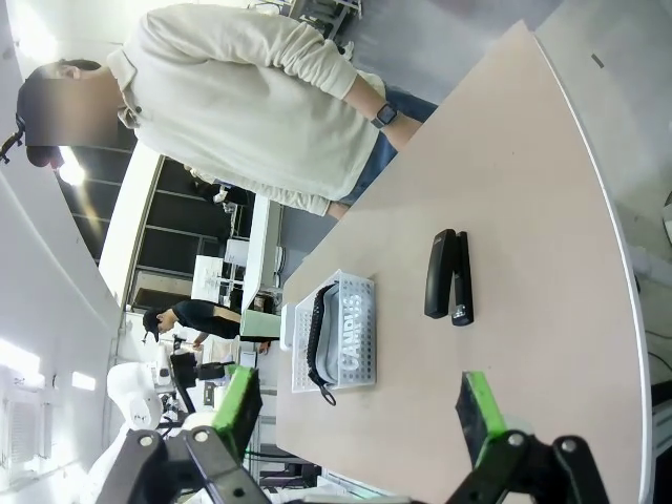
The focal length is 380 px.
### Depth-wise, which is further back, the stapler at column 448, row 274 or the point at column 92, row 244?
the point at column 92, row 244

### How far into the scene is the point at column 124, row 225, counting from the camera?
roughly 605 centimeters

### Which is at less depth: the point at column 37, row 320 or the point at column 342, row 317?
the point at column 342, row 317

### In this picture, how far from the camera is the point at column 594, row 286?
roughly 29 centimeters

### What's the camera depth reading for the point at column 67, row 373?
roughly 317 centimeters

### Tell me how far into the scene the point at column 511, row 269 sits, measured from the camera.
roughly 39 centimeters

